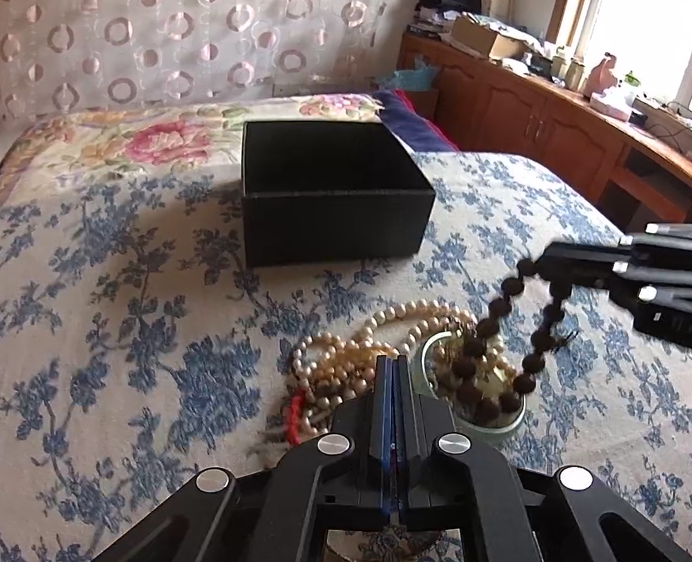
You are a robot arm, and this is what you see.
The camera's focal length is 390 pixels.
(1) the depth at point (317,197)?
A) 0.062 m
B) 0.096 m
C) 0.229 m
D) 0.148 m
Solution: C) 0.229 m
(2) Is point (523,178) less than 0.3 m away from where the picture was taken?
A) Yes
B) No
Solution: B) No
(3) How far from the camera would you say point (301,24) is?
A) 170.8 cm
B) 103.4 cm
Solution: A) 170.8 cm
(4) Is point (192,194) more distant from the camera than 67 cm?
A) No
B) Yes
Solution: A) No
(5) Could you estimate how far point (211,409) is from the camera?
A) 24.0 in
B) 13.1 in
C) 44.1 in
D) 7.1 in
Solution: D) 7.1 in
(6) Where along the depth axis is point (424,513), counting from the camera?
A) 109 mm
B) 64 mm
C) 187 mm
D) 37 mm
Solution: B) 64 mm
